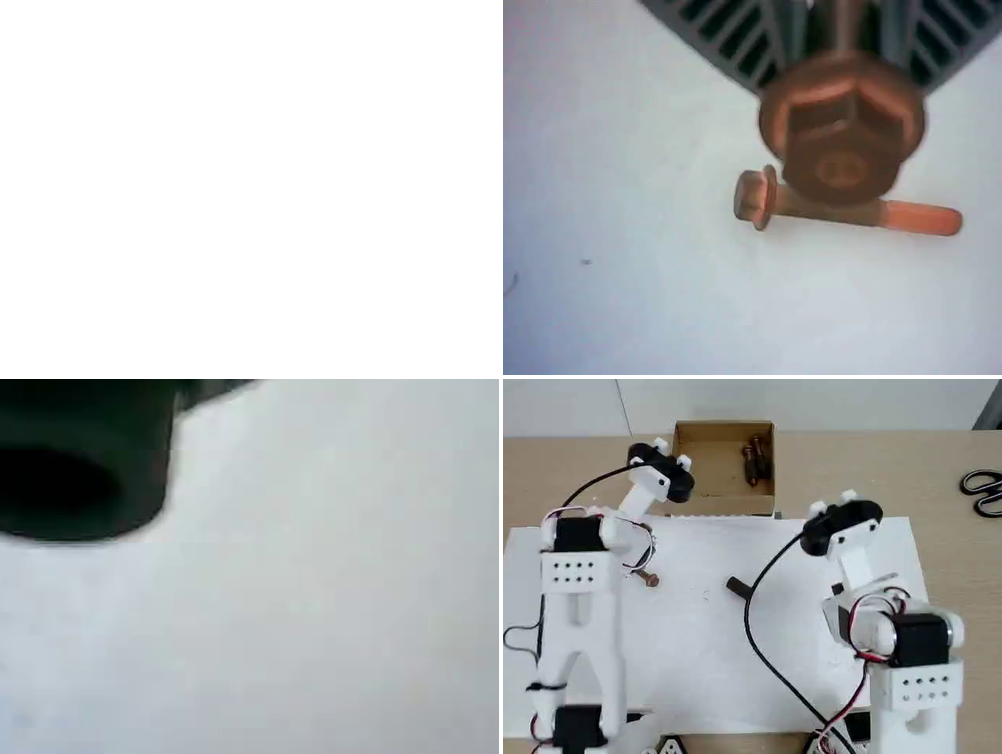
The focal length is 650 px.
what is distance of pixel (197, 671) to the camera
[cm] Number only. 26.9
Distance of pixel (363, 742) from the lens in cm? Number only. 26.4
If you measured straight from pixel (398, 711) to pixel (197, 671) with a ruler, what would you get in cm? Number only. 8.5
From this vantage point, how far off is pixel (398, 711) in cm? Number only. 26.5
Judging from the image, how far is pixel (305, 714) from pixel (477, 747) in cm? Number only. 7.4
How far is pixel (477, 747) from me, looking through this camera in cm? Number only. 26.4
